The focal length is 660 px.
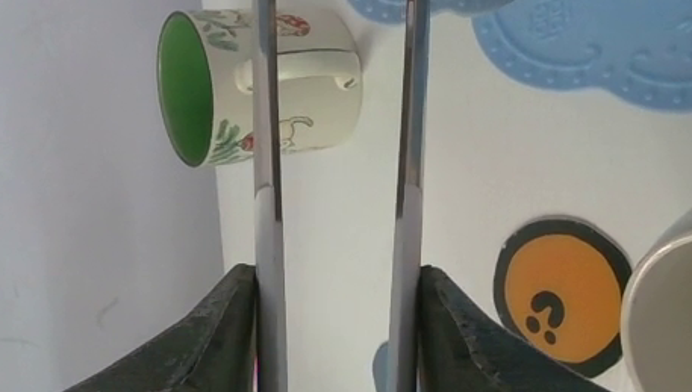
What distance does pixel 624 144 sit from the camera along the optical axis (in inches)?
11.34

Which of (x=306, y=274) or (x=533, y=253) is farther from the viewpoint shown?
(x=306, y=274)

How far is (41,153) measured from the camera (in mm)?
661

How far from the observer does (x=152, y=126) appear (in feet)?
2.356

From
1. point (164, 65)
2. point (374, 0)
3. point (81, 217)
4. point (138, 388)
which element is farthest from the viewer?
point (81, 217)

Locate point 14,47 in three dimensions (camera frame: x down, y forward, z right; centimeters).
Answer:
(-14.3, 62.9, -32.0)

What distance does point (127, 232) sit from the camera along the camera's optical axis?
2.380 feet

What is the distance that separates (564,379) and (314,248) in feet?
1.515

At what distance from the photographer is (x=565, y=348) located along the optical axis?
33.5cm

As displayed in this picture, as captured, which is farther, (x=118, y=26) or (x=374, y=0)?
(x=118, y=26)

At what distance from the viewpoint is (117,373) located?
86 mm

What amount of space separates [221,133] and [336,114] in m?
0.084

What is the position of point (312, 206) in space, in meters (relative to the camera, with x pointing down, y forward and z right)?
(0.009, 0.533, -0.027)

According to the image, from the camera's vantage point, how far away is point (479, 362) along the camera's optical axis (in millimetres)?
90

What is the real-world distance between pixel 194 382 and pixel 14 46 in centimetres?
64.6

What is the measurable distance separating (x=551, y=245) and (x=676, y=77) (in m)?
0.111

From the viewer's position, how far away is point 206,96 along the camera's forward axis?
489mm

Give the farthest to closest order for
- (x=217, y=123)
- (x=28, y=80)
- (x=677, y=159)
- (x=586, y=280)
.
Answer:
1. (x=28, y=80)
2. (x=217, y=123)
3. (x=586, y=280)
4. (x=677, y=159)

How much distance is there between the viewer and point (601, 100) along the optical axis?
0.294 metres

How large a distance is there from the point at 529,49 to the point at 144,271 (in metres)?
0.562

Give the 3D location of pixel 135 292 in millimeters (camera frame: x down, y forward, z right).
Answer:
(111, 744, -240)

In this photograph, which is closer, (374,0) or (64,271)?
(374,0)

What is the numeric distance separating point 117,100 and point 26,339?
271mm
